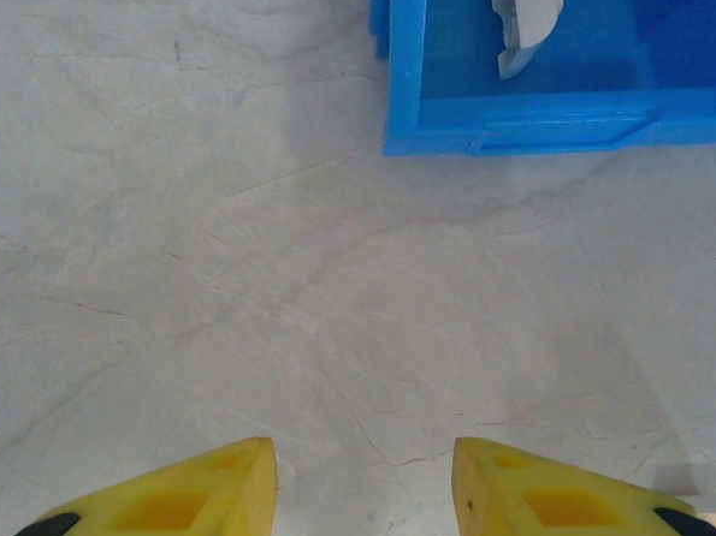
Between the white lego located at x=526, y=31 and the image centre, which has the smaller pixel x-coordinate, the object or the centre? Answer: The centre.
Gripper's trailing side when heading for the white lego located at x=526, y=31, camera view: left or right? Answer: Left.
